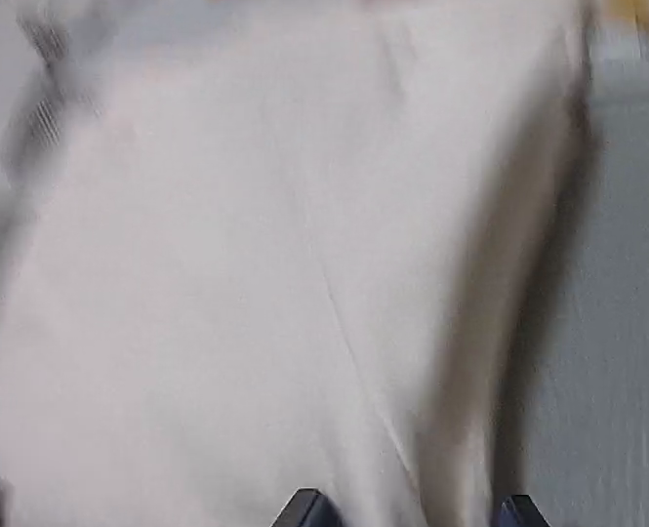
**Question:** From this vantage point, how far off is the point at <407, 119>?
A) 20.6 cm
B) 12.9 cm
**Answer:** A)

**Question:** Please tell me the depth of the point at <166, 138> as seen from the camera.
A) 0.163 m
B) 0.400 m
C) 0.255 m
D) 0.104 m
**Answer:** C)

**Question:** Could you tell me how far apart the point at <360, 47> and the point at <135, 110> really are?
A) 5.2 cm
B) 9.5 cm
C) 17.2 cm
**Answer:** B)

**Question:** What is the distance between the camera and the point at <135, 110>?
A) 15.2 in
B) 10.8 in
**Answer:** B)

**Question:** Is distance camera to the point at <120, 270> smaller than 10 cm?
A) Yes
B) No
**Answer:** B)

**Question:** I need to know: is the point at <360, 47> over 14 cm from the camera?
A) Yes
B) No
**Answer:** A)

